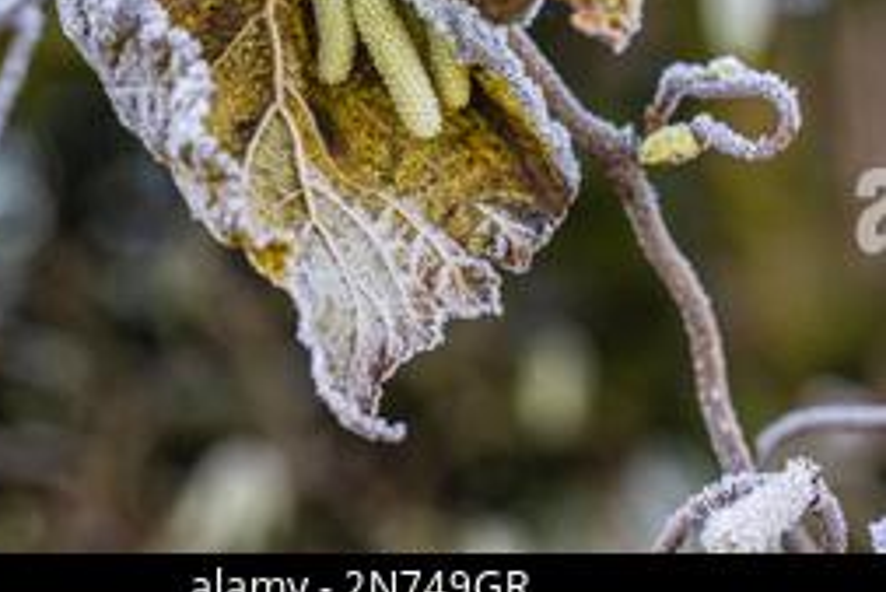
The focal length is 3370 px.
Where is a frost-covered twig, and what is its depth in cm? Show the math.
Position in the image: (653, 250)
Opposite edges: (523, 33), (751, 464)
Size in pixels = √((751 - 523)² + (464 - 33)²) = 488 px
Real size ≈ 5.4 cm
Distance from the camera = focal length · real size / size in pixels = 3370 · 5.4 / 488 = 37.3 cm
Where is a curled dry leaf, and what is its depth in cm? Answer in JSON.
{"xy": [281, 127], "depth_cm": 33.4}
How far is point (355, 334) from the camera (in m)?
0.328
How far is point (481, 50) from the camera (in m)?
0.340
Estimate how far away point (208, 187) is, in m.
0.321
